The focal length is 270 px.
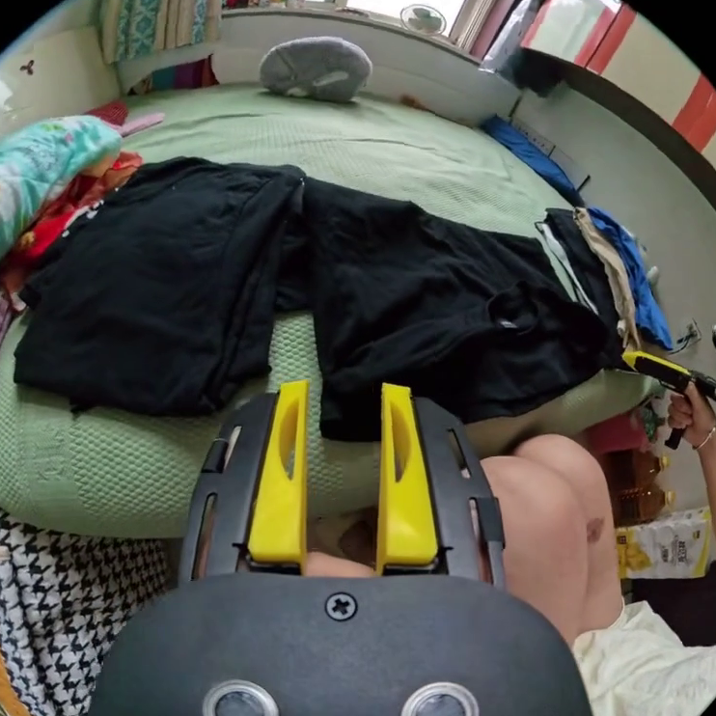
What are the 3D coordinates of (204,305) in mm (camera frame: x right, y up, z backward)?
(-154, 58, -248)

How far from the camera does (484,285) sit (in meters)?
0.402

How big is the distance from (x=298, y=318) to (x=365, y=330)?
0.076 meters

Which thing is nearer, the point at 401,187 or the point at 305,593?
the point at 305,593

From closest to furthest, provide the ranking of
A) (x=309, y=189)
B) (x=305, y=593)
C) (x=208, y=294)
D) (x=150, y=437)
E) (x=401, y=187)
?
(x=305, y=593), (x=150, y=437), (x=208, y=294), (x=309, y=189), (x=401, y=187)

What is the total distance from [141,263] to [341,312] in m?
0.247

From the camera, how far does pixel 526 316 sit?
1.314 ft

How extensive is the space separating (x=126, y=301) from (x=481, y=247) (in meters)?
0.545

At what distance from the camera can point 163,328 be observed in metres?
0.230

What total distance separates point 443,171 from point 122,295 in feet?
2.433

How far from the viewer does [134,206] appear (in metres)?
0.296

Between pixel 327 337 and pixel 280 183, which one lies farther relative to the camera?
pixel 280 183

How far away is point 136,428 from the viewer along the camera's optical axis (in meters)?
0.201

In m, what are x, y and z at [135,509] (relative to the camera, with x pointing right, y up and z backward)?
(-0.220, -0.140, -0.181)

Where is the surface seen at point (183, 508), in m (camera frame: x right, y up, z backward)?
(-0.169, -0.140, -0.200)

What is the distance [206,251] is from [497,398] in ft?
1.282

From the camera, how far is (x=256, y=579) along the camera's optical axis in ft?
0.138

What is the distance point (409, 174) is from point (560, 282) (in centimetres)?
39.4

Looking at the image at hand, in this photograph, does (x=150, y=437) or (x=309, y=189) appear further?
(x=309, y=189)

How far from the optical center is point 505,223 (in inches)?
22.39

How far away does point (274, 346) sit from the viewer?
0.280 meters

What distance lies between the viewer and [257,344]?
25.5 cm

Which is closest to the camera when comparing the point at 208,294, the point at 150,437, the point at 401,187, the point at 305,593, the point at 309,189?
the point at 305,593
